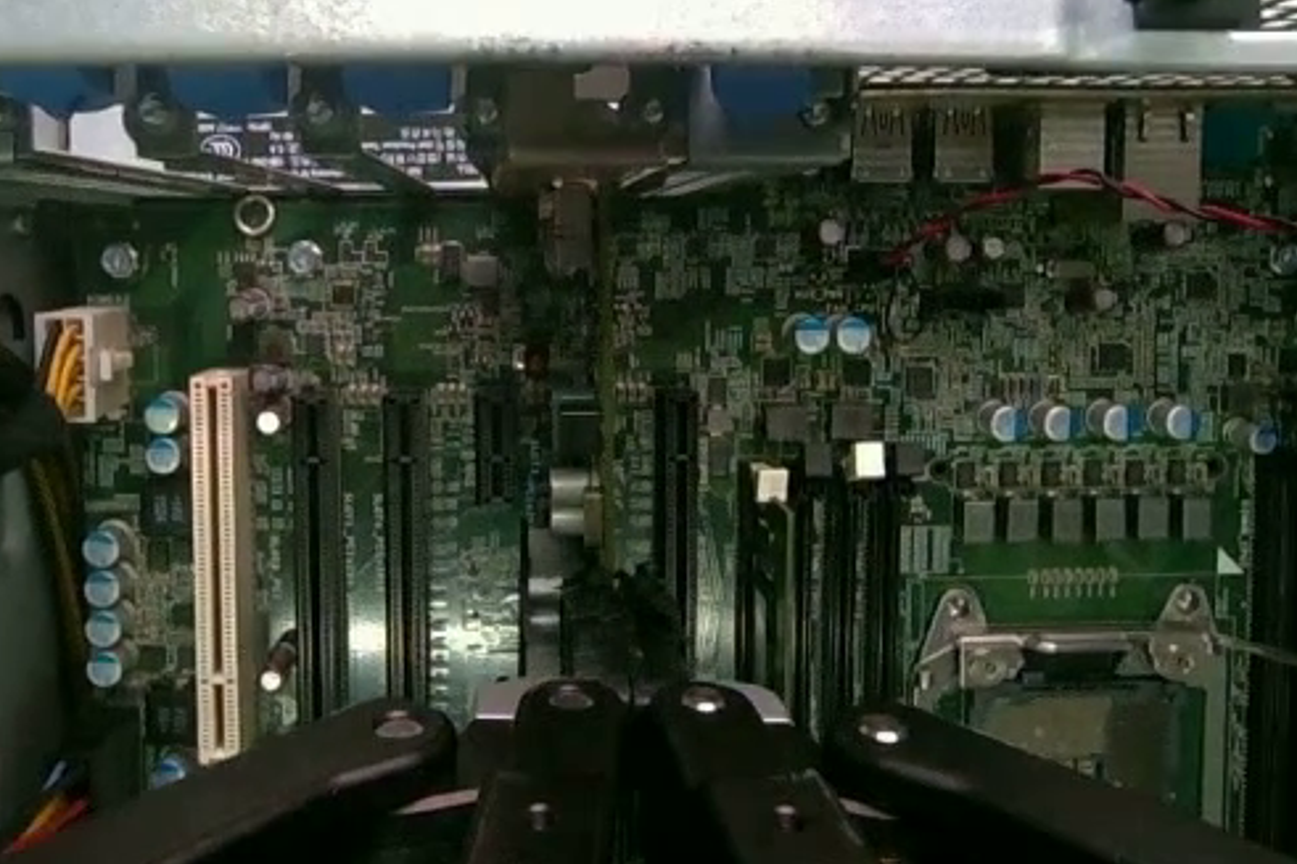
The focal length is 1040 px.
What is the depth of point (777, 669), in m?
0.24
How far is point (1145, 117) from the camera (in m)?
0.21
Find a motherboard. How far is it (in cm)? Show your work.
Location: (836, 439)
Edges: (83, 444), (1255, 496)
Span in pixels = √((1255 - 83)² + (496 - 444)²) = 1173 px
Real span ≈ 27.4 cm
Distance from the camera = focal length × real span / span in pixels = 1040 × 27.4 / 1173 = 24.3 cm
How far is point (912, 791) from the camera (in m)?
0.09
